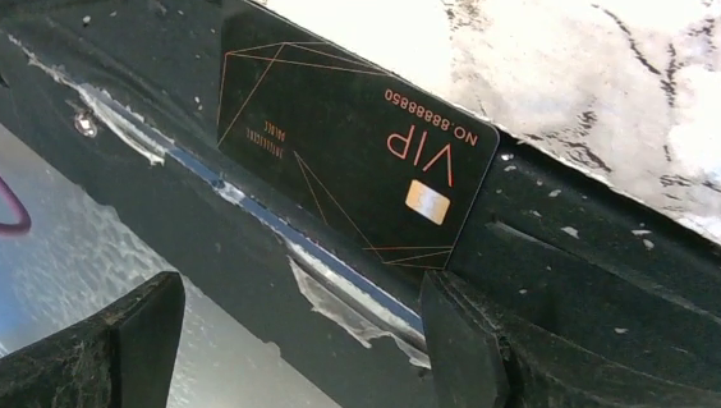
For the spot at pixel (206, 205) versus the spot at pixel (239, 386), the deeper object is the spot at pixel (239, 386).
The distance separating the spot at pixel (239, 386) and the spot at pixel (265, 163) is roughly 12.7 cm.
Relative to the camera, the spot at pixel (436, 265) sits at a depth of 14.7 cm.
